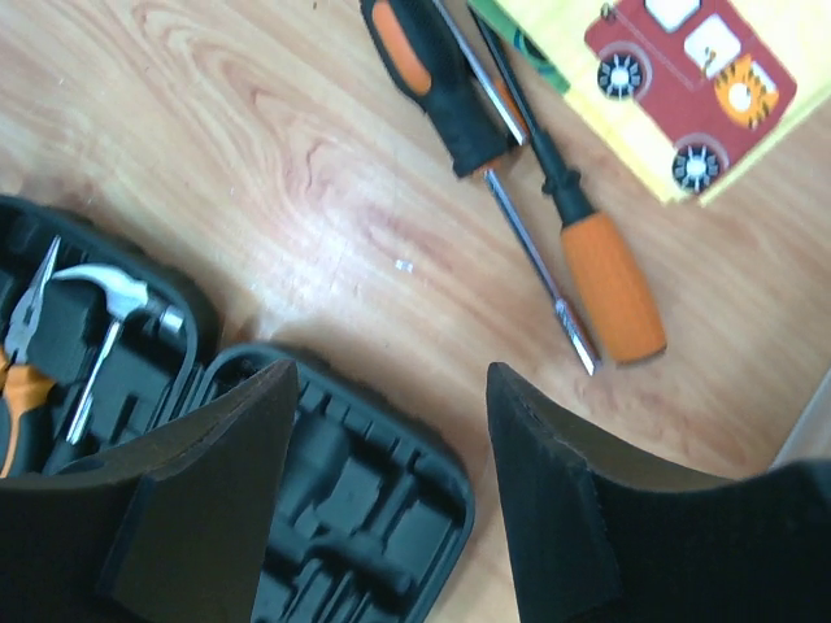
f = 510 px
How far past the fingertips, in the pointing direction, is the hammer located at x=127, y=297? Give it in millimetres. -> 84 millimetres.
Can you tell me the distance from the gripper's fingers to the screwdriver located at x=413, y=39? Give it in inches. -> 5.4 inches.
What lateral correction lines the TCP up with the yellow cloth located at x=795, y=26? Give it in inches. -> Right 6.1 inches.
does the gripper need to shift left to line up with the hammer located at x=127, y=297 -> Yes.
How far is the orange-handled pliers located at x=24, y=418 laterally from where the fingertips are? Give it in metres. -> Left 0.205 metres.
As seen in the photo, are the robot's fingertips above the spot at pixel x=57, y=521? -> Yes.
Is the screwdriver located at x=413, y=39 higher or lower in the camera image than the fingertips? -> Higher.
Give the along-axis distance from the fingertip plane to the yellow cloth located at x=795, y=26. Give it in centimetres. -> 12.8 centimetres.
